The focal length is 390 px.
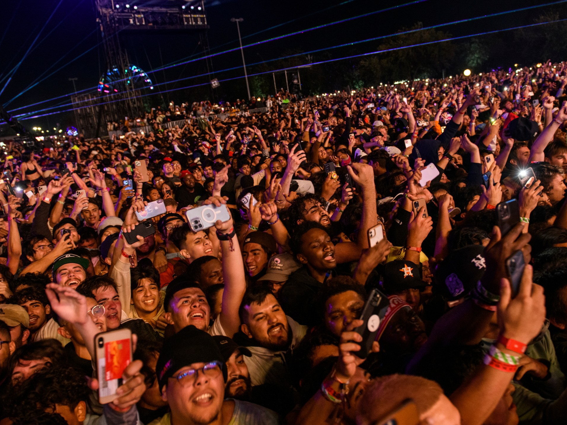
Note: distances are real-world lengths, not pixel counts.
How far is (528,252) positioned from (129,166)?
33.3ft

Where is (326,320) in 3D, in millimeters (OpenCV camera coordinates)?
(316, 792, 2808)

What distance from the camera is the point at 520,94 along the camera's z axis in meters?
13.1

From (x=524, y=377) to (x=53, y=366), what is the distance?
293 centimetres

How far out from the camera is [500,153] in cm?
614

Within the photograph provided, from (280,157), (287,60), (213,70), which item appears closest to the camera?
(280,157)

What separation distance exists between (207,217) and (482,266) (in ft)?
6.19

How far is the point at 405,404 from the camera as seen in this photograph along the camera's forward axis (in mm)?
1095

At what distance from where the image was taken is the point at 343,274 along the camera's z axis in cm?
361

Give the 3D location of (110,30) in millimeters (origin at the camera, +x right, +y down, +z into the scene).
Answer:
(-15285, -16164, 34806)

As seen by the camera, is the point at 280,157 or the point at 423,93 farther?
the point at 423,93

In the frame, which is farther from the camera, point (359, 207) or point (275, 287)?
point (359, 207)

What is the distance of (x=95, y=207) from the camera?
7081 millimetres

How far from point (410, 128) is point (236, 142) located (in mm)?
7853

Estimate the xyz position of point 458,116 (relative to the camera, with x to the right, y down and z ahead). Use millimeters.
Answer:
(3437, -1892, 7429)

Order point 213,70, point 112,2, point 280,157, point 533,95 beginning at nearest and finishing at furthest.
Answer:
point 280,157, point 533,95, point 112,2, point 213,70

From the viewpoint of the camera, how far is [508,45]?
5392 centimetres

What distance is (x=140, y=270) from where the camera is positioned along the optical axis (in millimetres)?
4060

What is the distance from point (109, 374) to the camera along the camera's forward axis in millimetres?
1729

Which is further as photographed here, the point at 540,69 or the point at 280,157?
the point at 540,69

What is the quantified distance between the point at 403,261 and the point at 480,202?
5.23 feet

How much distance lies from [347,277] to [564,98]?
1055 centimetres

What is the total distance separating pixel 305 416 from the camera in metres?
1.88
